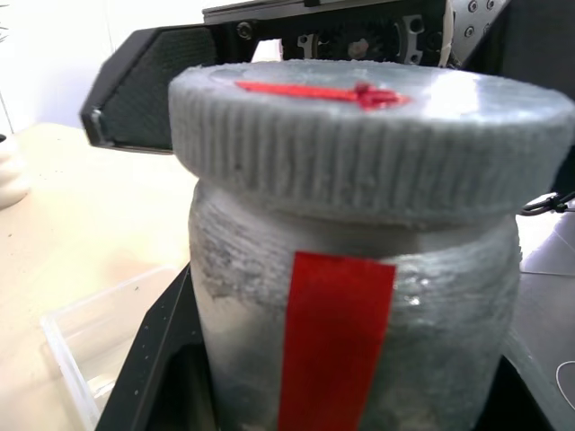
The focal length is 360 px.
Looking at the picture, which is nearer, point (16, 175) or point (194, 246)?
point (194, 246)

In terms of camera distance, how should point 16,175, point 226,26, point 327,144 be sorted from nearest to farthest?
point 327,144 → point 226,26 → point 16,175

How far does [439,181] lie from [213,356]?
0.154ft

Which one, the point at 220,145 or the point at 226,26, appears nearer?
the point at 220,145

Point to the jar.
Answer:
(422, 314)

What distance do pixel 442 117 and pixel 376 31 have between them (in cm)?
7.8

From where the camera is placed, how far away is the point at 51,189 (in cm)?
47.0

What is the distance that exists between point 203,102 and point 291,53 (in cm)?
7.1

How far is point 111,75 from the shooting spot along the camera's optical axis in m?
0.072

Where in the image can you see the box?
[82,342]

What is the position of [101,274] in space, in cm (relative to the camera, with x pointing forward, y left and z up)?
(32.5, 17.2, -5.3)

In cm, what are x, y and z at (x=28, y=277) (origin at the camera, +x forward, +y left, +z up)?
(31.6, 23.5, -5.5)

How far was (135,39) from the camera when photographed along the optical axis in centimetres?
7.7

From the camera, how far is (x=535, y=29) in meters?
0.077

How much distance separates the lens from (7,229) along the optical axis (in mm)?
382

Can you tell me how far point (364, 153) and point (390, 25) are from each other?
0.265 feet

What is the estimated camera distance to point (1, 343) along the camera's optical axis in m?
0.248

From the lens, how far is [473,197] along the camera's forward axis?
0.053 m

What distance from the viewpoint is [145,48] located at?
0.075 m
